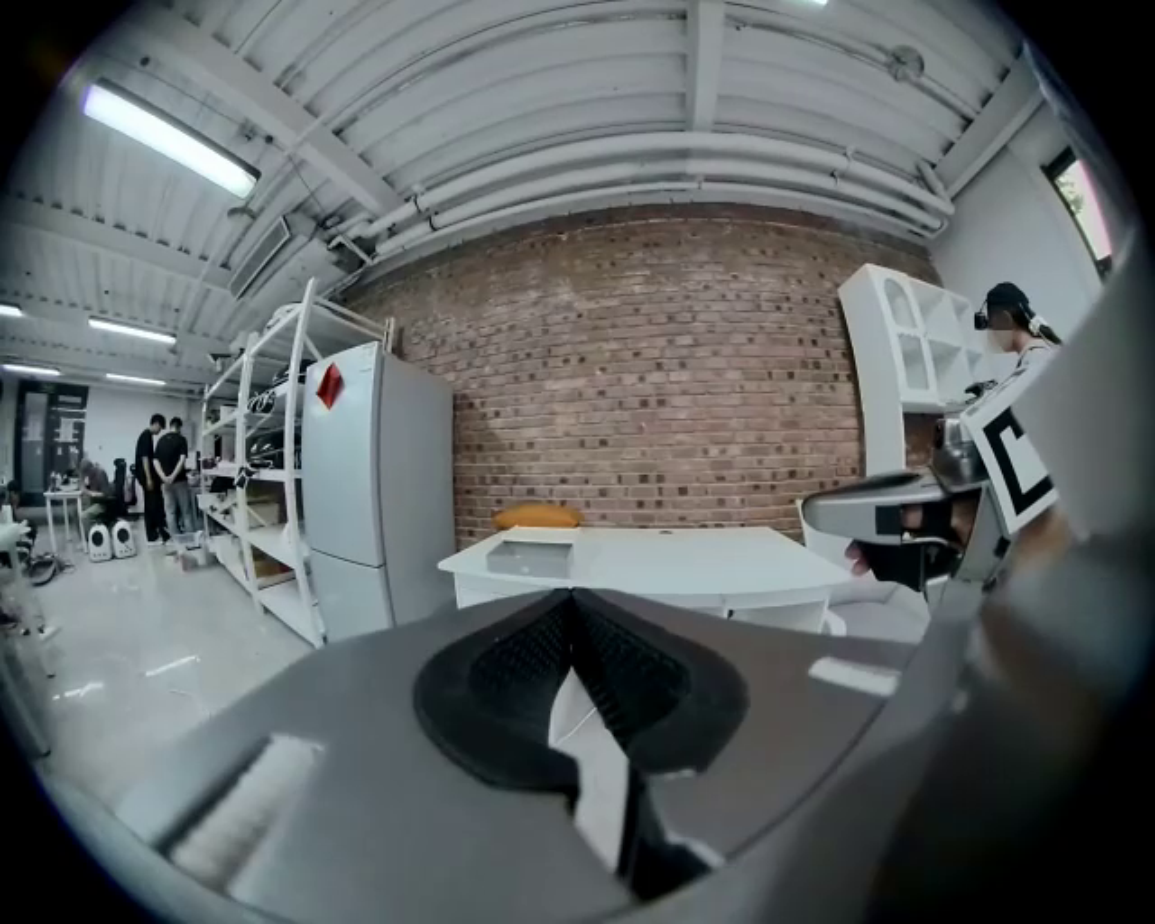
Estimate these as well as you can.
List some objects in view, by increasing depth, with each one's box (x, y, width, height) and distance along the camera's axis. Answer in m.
grey refrigerator: [301, 343, 154, 298]; 0.903 m
orange cushion: [493, 504, 90, 27]; 1.209 m

